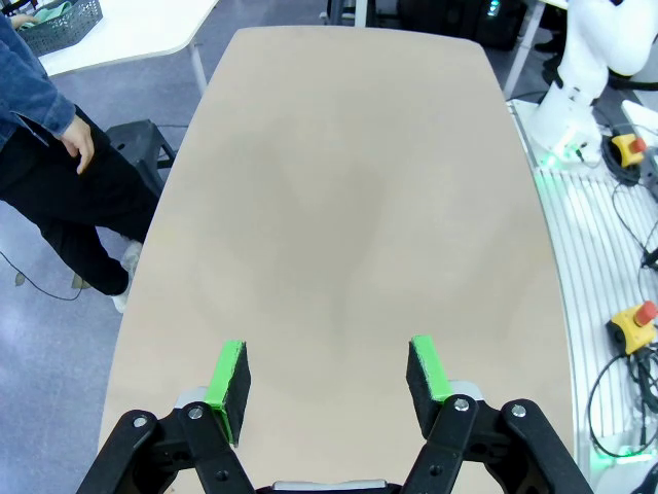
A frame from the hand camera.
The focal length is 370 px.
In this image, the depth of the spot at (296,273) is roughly 18.7 inches.
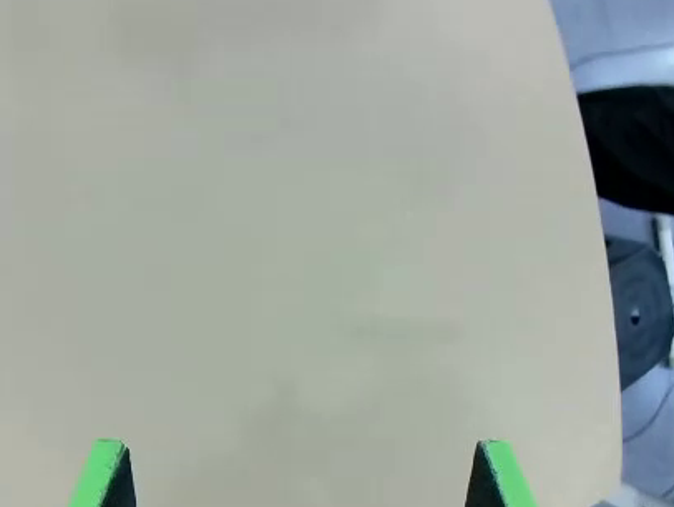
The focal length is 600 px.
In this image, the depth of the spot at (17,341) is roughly 12.9 inches.
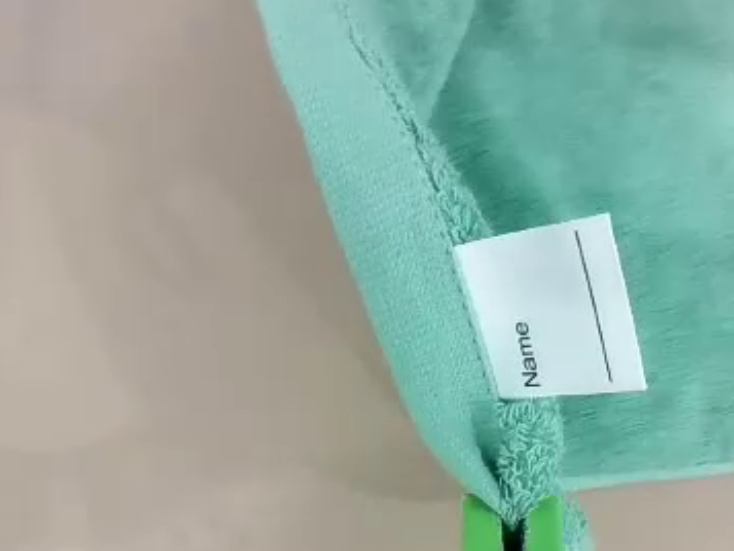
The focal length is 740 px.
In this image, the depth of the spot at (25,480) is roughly 10.7 inches.
